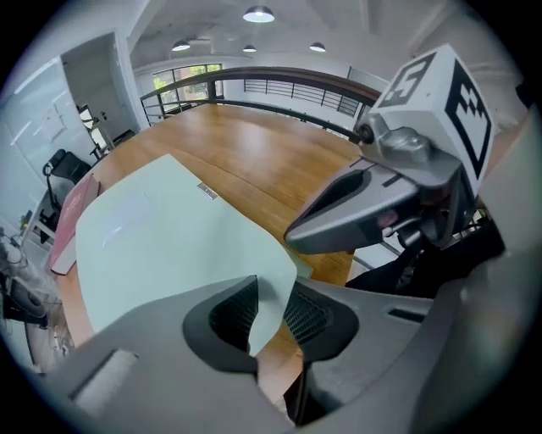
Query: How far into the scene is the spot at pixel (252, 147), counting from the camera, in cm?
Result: The depth at the spot at pixel (252, 147) is 33.7cm.
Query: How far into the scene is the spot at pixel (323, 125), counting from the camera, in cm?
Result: The depth at the spot at pixel (323, 125) is 55.3cm.
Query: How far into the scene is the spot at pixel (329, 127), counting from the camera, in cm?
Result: The depth at the spot at pixel (329, 127) is 54.5cm.
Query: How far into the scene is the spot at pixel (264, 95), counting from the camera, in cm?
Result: The depth at the spot at pixel (264, 95) is 485.7cm.
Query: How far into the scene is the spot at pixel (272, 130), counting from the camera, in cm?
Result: The depth at the spot at pixel (272, 130) is 41.0cm.
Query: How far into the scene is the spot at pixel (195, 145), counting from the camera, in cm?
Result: The depth at the spot at pixel (195, 145) is 33.4cm.
